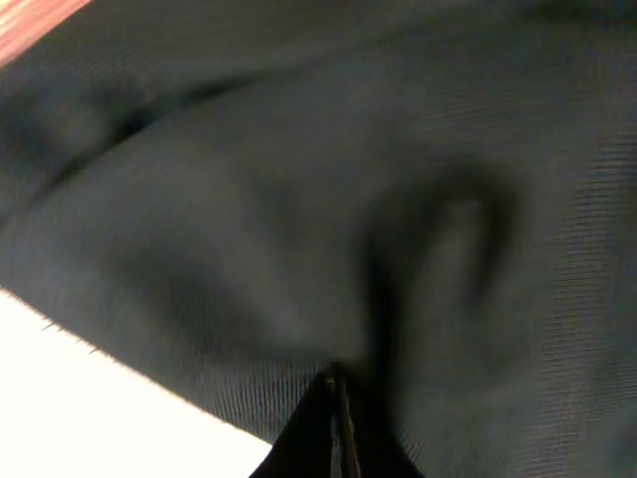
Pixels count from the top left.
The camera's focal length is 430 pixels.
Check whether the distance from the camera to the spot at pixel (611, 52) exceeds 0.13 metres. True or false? False.
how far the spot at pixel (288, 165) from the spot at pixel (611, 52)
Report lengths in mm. 72 millimetres.
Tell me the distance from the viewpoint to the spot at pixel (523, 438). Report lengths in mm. 104 millimetres.
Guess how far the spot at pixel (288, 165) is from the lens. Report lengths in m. 0.095 metres.
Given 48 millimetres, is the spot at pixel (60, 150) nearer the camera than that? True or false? False.
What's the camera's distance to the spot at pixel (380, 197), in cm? 9.7 centimetres.
